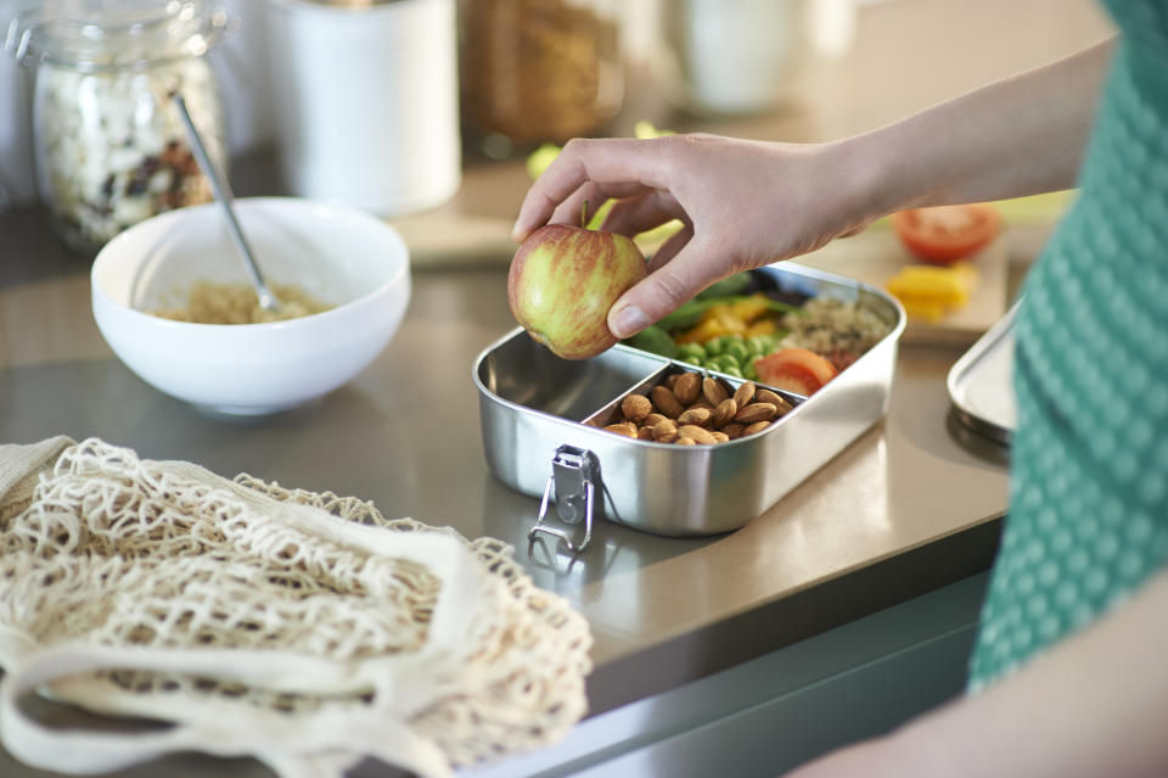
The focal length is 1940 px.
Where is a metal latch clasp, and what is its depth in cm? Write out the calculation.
Position in the image: (570, 494)
Edge pixels: (563, 543), (579, 448)
Span in pixels = sqrt((579 - 563)^2 + (543 - 448)^2) = 96 px
True span ≈ 4.5 cm
Distance from the camera = focal length * true span / span in pixels = 1940 * 4.5 / 96 = 90.9 cm
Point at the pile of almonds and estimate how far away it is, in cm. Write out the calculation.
Position in the image: (697, 412)
Edge pixels: (605, 429), (790, 404)
Span in pixels = sqrt((790 - 605)^2 + (429 - 404)^2) = 187 px
True span ≈ 9.0 cm
Distance from the camera = focal length * true span / span in pixels = 1940 * 9.0 / 187 = 93.4 cm
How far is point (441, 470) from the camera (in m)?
0.978
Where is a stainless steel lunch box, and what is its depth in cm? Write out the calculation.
Position in the image: (663, 471)
Edge pixels: (488, 453), (886, 398)
Span in pixels = sqrt((886 - 488)^2 + (453 - 398)^2) = 402 px
True span ≈ 19.1 cm
Distance from the camera = focal length * true span / span in pixels = 1940 * 19.1 / 402 = 92.2 cm
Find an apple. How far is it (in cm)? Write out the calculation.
Position in the image: (572, 286)
Edge pixels: (537, 340), (607, 233)
Span in pixels = sqrt((607 - 537)^2 + (340 - 233)^2) = 128 px
True span ≈ 6.2 cm
Distance from the camera = focal length * true span / span in pixels = 1940 * 6.2 / 128 = 94.0 cm
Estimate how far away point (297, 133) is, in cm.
122.9
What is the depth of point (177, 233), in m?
1.073
